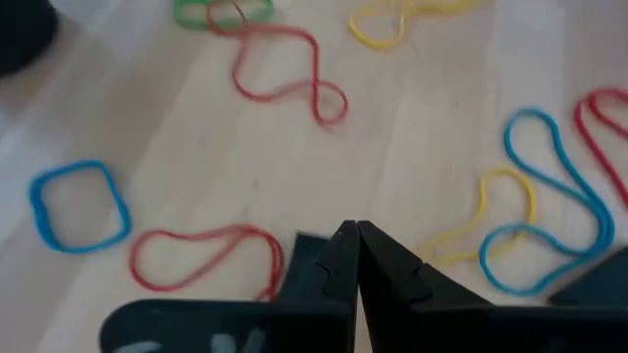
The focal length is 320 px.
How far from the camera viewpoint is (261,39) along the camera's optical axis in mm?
222

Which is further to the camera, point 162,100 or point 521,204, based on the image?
point 162,100

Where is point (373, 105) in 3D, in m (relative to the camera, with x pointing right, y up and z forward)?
(0.035, 0.046, 0.198)

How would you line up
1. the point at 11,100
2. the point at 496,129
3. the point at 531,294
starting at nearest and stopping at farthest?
the point at 531,294 → the point at 496,129 → the point at 11,100

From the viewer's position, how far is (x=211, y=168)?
0.187 meters

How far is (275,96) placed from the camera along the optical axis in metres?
0.203

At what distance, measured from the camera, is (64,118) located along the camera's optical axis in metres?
0.204

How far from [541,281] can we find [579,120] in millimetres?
101

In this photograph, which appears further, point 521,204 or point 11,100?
point 11,100

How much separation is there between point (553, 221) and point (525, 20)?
0.144m

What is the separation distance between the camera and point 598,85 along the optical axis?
19.6 cm

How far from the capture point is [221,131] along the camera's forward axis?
19.5cm

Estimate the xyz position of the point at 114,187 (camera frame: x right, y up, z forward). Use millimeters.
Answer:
(-117, -5, 183)

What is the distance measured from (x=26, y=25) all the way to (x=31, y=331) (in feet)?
0.631

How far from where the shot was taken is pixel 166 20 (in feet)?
0.764

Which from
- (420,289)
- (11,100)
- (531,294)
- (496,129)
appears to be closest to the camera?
(420,289)

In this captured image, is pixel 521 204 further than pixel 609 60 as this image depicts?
No

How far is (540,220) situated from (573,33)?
0.139 meters

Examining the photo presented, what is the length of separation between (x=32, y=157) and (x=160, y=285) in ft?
0.397

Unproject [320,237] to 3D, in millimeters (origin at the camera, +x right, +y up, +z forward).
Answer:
(2, -30, 167)

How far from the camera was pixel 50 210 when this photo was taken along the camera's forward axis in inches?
7.11

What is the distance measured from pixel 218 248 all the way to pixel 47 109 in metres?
0.155

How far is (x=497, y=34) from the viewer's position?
0.703 feet
